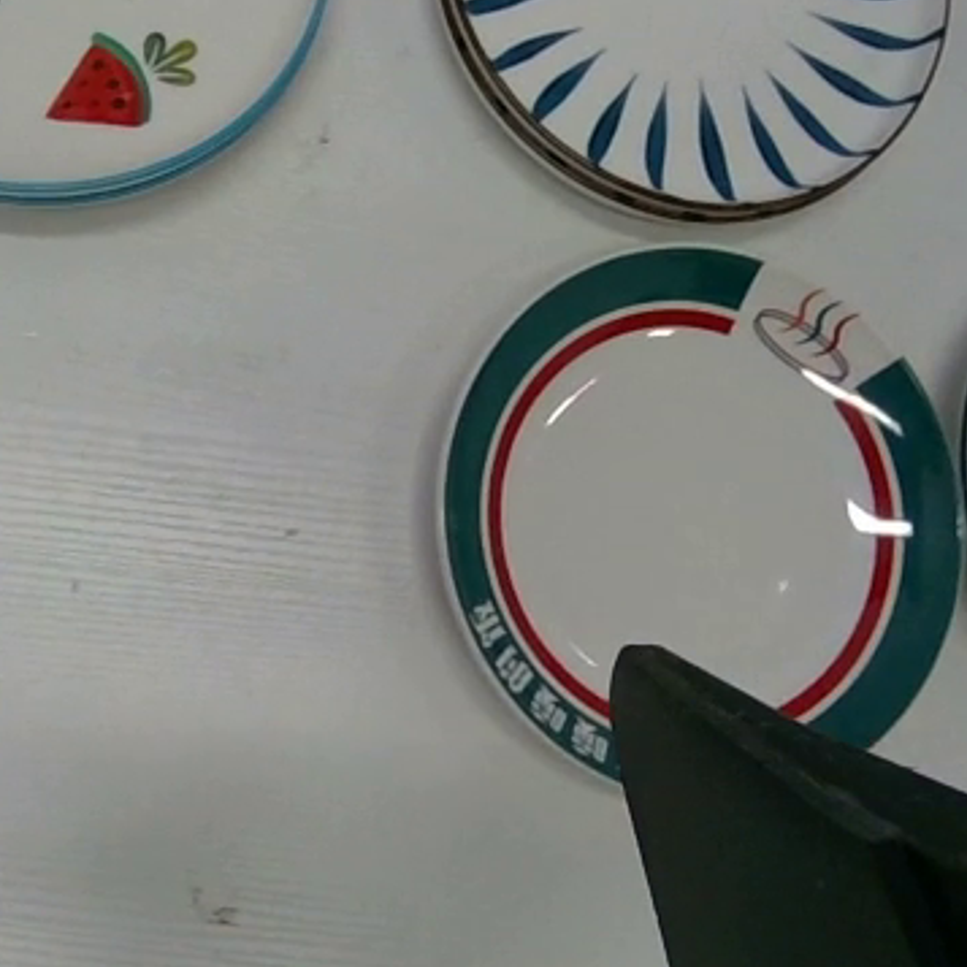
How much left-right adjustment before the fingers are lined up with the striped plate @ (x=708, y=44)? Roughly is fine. 14 centimeters to the right
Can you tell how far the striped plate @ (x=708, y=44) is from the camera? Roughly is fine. Approximately 39 centimeters
